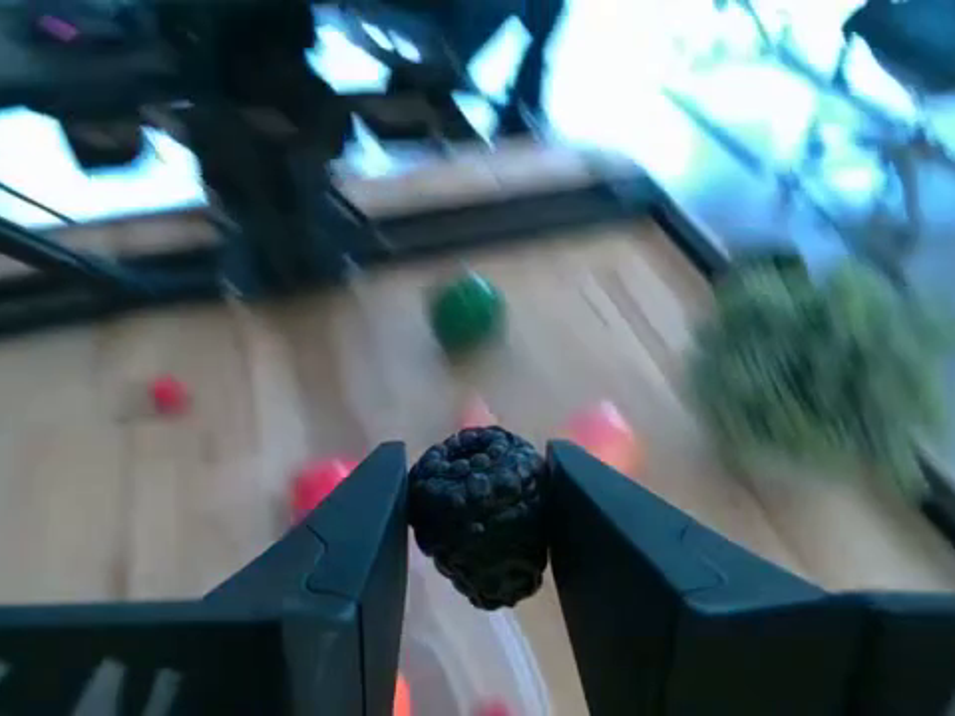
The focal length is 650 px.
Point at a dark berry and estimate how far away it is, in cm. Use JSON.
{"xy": [478, 476], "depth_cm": 9.4}
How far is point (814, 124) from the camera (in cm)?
277.0
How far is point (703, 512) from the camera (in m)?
0.428
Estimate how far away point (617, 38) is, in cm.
329.4
